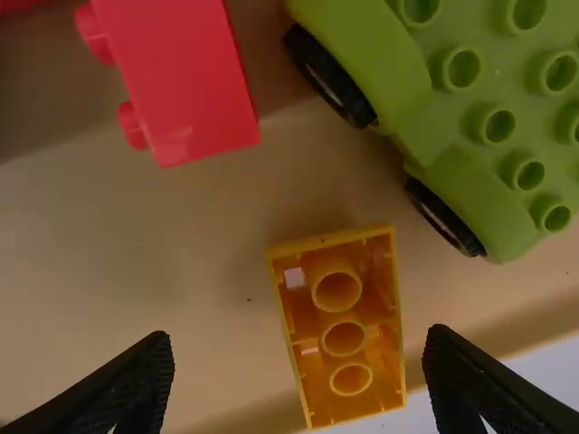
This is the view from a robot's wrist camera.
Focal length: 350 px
quick check: the red block at (185, 76) left or right of the tool tip Answer: Left
The orange block at (344, 335) sits on which side of the fingers, left or right? Answer: Right
From the fingertips, how far forward (along the gripper axis) is the orange block at (344, 335), in cm? Answer: Roughly 0.8 cm
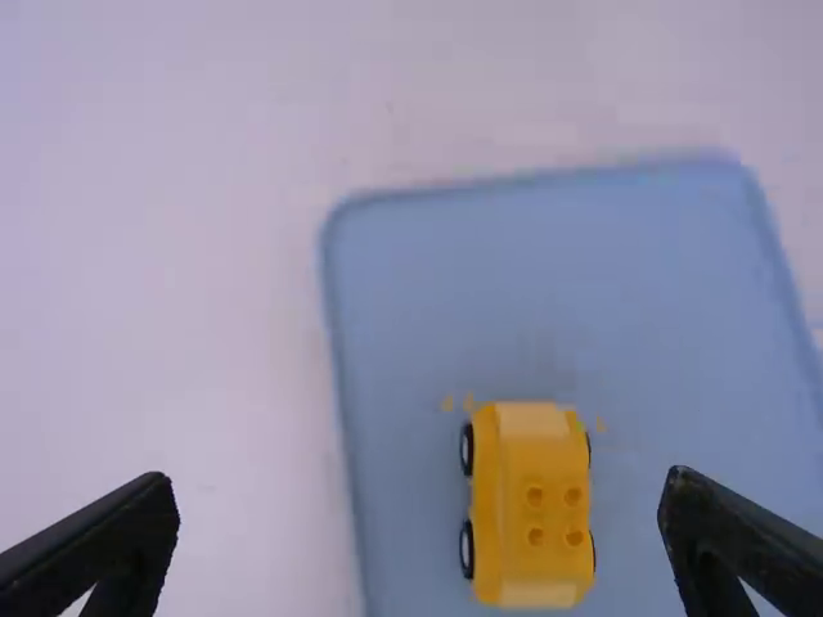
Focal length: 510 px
From the fingertips, how far forward (along the gripper axis) is the blue tray at (399, 309), in cm? Answer: Roughly 18.7 cm
